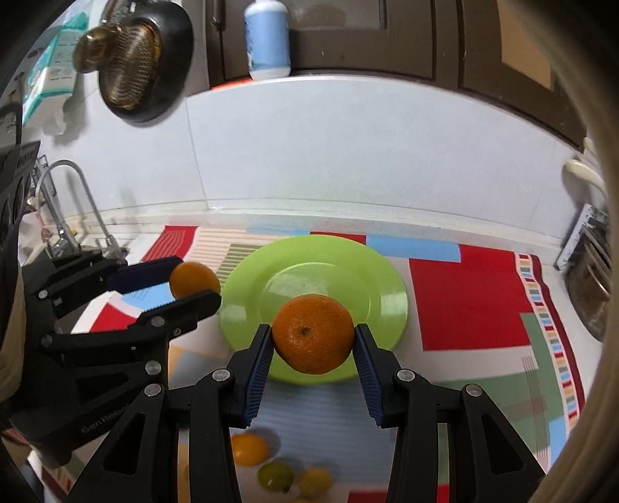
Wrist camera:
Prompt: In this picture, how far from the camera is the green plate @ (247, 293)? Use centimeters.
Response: 28.0 centimeters

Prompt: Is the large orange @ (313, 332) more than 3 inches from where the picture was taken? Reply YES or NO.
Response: YES

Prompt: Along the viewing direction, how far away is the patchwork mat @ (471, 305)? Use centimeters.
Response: 26.4 centimeters

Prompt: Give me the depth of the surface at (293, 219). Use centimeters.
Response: 36.3 centimeters

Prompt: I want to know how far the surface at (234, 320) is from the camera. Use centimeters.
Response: 24.7 centimeters

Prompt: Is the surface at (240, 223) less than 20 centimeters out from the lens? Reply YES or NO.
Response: NO

